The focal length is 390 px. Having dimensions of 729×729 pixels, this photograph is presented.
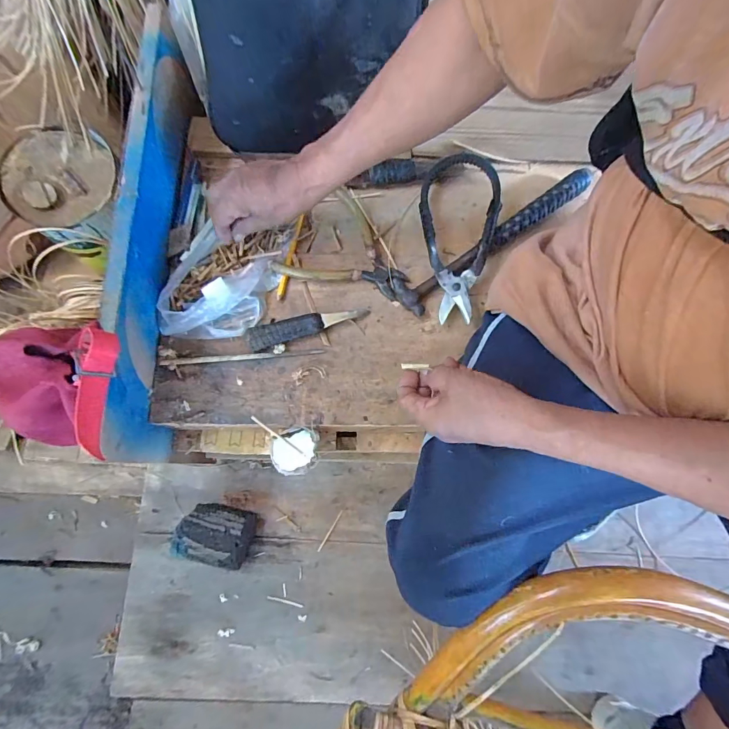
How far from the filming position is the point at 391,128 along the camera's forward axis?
13.96 inches

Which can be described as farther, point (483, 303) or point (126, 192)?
point (483, 303)

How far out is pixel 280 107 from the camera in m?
0.451

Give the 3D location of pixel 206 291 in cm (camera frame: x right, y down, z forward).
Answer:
(-17.9, -8.2, 45.4)

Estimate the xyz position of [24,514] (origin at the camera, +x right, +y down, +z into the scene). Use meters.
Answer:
(-0.618, 0.273, 0.718)

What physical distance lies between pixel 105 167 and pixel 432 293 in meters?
0.546

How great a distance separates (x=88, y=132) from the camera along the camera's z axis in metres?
0.606

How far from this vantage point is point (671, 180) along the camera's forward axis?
21.4 cm

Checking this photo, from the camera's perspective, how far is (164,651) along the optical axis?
0.641 metres

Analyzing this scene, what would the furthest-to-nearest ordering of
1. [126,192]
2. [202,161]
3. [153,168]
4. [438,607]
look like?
[202,161] → [153,168] → [126,192] → [438,607]

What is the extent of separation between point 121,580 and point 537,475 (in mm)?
740

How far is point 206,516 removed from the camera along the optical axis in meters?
0.646

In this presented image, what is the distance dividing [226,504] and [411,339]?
0.463m

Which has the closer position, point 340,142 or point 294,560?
point 340,142

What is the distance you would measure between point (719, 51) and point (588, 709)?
83.3cm

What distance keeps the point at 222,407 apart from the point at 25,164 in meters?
0.495

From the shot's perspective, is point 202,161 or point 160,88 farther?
point 202,161

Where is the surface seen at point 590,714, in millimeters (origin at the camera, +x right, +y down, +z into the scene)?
(358, 554, 597)

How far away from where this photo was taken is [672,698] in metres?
0.603

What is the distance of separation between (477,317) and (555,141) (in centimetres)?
27.2

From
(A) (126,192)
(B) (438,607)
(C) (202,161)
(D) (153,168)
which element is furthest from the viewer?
(C) (202,161)

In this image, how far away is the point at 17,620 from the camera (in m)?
0.668

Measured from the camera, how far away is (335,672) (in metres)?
0.629
